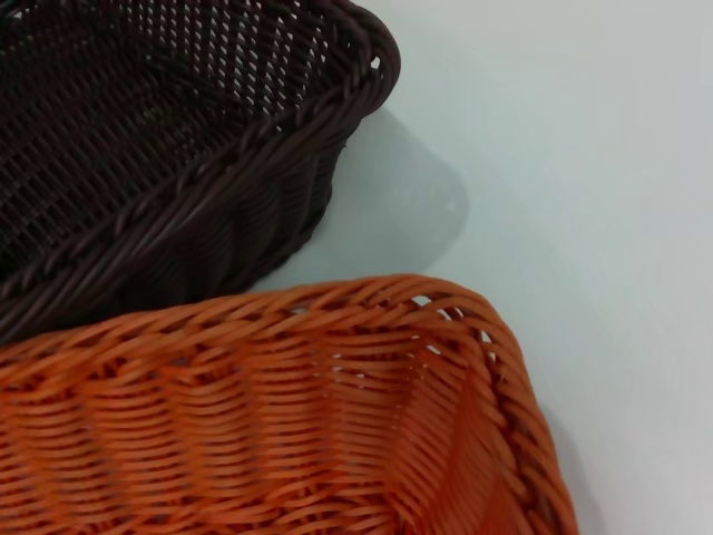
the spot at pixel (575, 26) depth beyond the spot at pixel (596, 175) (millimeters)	54
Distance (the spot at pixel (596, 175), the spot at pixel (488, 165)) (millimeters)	49
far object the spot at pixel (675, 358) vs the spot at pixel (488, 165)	spot at pixel (488, 165)
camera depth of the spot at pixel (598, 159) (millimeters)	317
